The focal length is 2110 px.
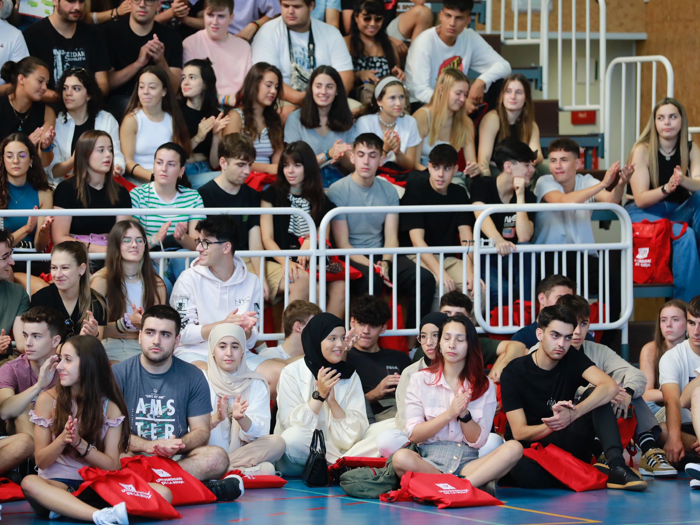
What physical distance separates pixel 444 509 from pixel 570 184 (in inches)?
254

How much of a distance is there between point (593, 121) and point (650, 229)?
700 centimetres

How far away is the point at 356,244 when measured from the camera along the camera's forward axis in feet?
49.2

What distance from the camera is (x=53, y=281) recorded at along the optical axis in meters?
12.2

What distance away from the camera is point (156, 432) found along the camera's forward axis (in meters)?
10.8

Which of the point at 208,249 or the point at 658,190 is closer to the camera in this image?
the point at 208,249

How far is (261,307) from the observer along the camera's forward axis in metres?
13.2

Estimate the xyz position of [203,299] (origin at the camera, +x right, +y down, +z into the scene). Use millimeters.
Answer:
(-888, 223, 12763)

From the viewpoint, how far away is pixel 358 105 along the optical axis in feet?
57.3

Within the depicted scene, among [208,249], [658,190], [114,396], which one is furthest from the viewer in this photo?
[658,190]

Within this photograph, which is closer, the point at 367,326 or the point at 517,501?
the point at 517,501

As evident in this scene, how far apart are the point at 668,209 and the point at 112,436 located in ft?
24.5

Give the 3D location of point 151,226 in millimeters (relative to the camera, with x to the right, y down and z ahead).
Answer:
(-1280, -232, 13613)

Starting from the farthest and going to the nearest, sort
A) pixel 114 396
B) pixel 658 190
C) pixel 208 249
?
pixel 658 190
pixel 208 249
pixel 114 396

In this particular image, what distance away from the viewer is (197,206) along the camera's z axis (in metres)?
14.1

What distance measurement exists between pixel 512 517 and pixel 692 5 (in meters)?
12.8

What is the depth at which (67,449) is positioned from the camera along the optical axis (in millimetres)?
10003

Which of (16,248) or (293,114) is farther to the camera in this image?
(293,114)

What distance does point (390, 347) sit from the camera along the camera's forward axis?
14360 millimetres

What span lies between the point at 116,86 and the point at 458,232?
128 inches

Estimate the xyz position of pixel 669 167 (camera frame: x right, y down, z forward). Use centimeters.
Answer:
(248, -74, 1640)

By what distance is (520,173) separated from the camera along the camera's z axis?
1552 centimetres

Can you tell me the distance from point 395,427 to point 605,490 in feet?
4.90
